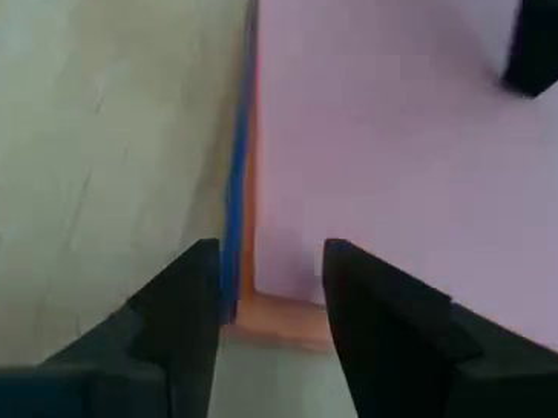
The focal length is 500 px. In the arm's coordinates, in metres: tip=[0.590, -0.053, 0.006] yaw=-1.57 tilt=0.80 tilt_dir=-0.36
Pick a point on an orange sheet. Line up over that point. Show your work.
Orange sheet: at (278, 317)
Going straight down, the gripper lands at: (257, 277)
Offset right in the picture ≈ 0.006 m
Offset up in the picture ≈ -0.009 m
Picture right, in the arm's axes = (cos(yaw), sin(yaw)) = (cos(-1.57), sin(-1.57)) = (0.001, -1.000)
Picture up, in the arm's axes = (-sin(yaw), cos(yaw)) = (1.000, 0.001)
Move = offset right * picture right + offset up * picture up = 0.006 * (0.001, -1.000) + (-0.009) * (1.000, 0.001) = (-0.009, -0.006) m
New position = tip + move = (0.590, -0.053) + (-0.009, -0.006) = (0.581, -0.059) m
Length of the move = sqrt((-0.009)^2 + (-0.006)^2) = 0.011 m
Already lined up (within 0.02 m)? 0.011 < 0.02, so yes
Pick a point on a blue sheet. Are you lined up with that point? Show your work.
Blue sheet: at (236, 199)
Going straight down, the gripper lands at: (257, 277)
Offset right in the picture ≈ -0.005 m
Offset up in the picture ≈ 0.018 m
Picture right, in the arm's axes = (cos(yaw), sin(yaw)) = (cos(-1.57), sin(-1.57)) = (0.001, -1.000)
Picture up, in the arm's axes = (-sin(yaw), cos(yaw)) = (1.000, 0.001)
Move = offset right * picture right + offset up * picture up = -0.005 * (0.001, -1.000) + 0.018 * (1.000, 0.001) = (0.018, 0.005) m
New position = tip + move = (0.590, -0.053) + (0.018, 0.005) = (0.608, -0.048) m
Length of the move = sqrt(0.018^2 + 0.005^2) = 0.019 m
Lined up (within 0.02 m)? 0.019 < 0.02, so yes
